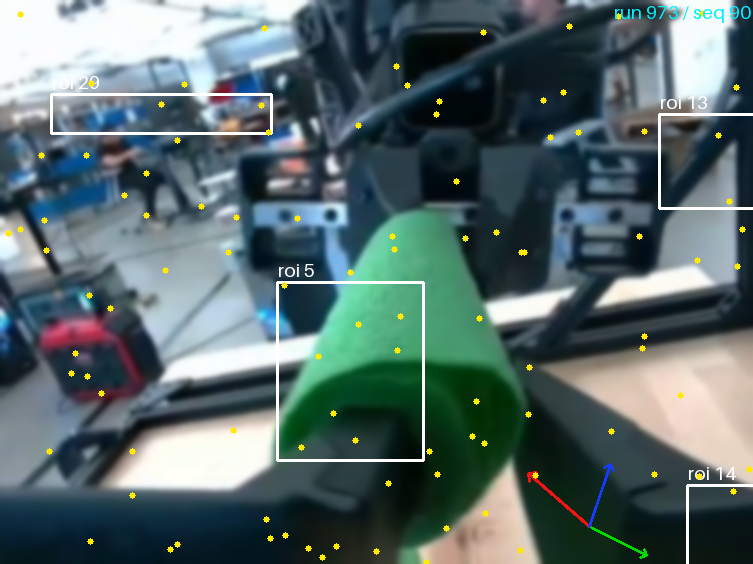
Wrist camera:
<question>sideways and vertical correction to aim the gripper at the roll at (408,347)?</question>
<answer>1.0 centimetres to the left, then 1.8 centimetres up</answer>
